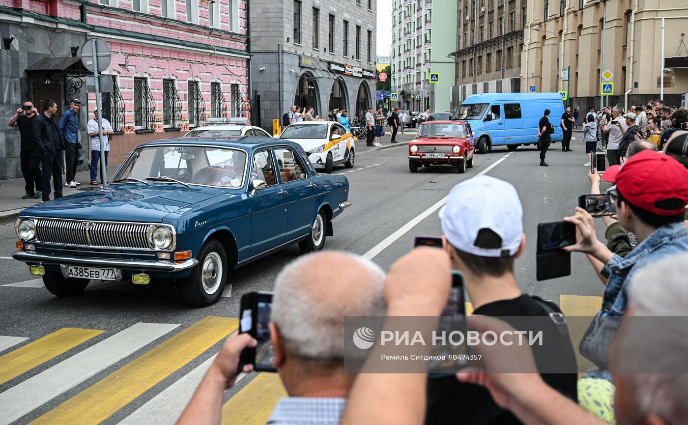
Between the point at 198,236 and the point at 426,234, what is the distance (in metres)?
4.89

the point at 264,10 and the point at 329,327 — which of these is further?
the point at 264,10

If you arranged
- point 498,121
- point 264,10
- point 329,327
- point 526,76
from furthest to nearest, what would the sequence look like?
point 526,76, point 264,10, point 498,121, point 329,327

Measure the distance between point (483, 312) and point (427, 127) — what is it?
72.1 feet

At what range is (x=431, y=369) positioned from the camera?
1.64m

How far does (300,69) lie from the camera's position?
39250 mm

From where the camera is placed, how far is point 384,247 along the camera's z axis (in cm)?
991

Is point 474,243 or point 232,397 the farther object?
point 232,397

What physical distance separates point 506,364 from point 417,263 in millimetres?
362

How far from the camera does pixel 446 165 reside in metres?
24.0

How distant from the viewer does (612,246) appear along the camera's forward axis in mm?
4348

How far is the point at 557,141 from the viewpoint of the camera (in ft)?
109

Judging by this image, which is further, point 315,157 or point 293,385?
point 315,157

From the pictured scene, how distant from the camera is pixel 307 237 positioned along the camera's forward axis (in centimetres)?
943

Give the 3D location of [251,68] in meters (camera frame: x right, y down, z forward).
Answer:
(-4.71, -7.39, 36.44)

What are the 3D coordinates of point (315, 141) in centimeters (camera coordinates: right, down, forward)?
(-89, -220, 2198)

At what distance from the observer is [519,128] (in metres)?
32.0

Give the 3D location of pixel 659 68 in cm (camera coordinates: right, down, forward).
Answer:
(1880, -859, 4247)

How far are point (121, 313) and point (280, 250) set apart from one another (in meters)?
3.28

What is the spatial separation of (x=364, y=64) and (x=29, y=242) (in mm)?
46006

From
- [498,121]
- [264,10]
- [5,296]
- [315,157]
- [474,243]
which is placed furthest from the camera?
[264,10]

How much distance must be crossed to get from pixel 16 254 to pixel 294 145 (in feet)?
12.3

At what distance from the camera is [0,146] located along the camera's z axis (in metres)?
18.4
